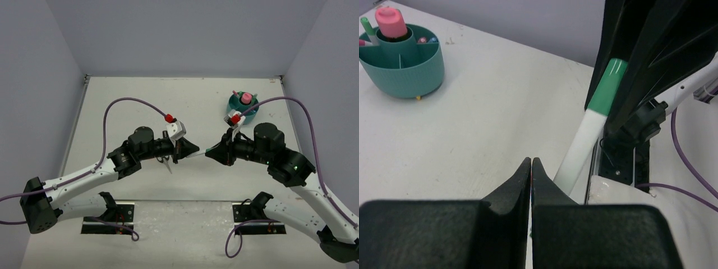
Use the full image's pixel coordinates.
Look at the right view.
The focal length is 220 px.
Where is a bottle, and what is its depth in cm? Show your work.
Pixel: (391, 22)
Edges: (378, 27), (402, 17)
Size in the image = sqrt((402 - 378)^2 + (27 - 17)^2) = 26 px
Physical size ≈ 4.3 cm
Distance = focal length * physical size / size in the image = 220 * 4.3 / 26 = 36.4 cm
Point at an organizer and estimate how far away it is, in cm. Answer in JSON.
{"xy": [407, 75], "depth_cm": 40.7}
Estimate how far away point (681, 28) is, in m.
0.115
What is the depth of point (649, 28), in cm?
10.2
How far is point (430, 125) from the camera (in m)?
0.447
